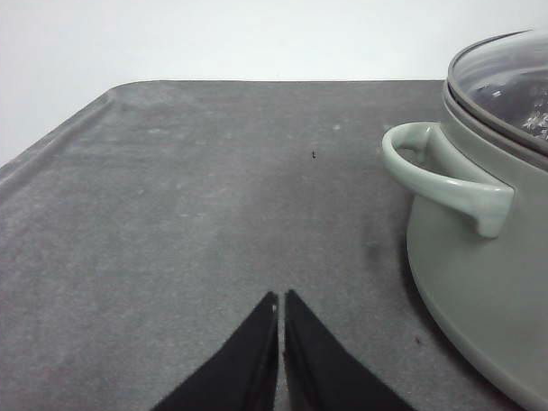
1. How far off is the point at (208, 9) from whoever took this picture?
0.665 m
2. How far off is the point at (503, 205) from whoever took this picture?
0.164 m
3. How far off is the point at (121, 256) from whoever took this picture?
0.335 m
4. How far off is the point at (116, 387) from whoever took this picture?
0.238 m
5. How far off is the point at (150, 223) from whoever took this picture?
0.374 m
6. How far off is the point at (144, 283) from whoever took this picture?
0.308 m
